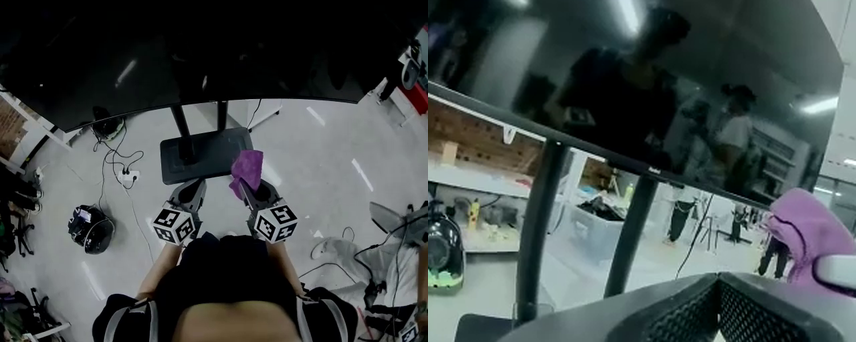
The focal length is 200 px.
Q: How far into the scene is the spot at pixel (800,168), counting from the camera, in centimeters? A rough figure will do.
A: The picture puts the spot at pixel (800,168) at a depth of 45 cm.
Q: I want to know how far the spot at pixel (755,56) is from the camera. Give it in centimeters. A rough figure will do.
A: The distance from the camera to the spot at pixel (755,56) is 34 cm.
Q: Check whether the distance from the camera to the posts @ (537,228) exceeds 17 cm. Reply YES or NO.
A: YES
Q: I'm trying to tell which is farther from the camera, the spot at pixel (605,169) or the cloth @ (811,230).
A: For the spot at pixel (605,169) versus the cloth @ (811,230), the deeper object is the spot at pixel (605,169).
Q: what depth is the spot at pixel (831,241) at
Give it in centimeters. A rough figure will do.
A: The camera sees the spot at pixel (831,241) at a depth of 11 cm.
Q: Looking at this photo, what's the depth of the spot at pixel (824,285), in centimeters? A rough figure will do.
A: From where the picture was taken, the spot at pixel (824,285) is about 10 cm away.
Q: what depth is the spot at pixel (737,97) at
Give it in centimeters. A rough figure will do.
A: The spot at pixel (737,97) lies at roughly 34 cm from the camera.
Q: What is the Euclidean distance between the posts @ (537,228) and the cloth @ (811,230), in centimeters? A rough figure will do.
A: The segment joining the posts @ (537,228) and the cloth @ (811,230) has a length of 42 cm.
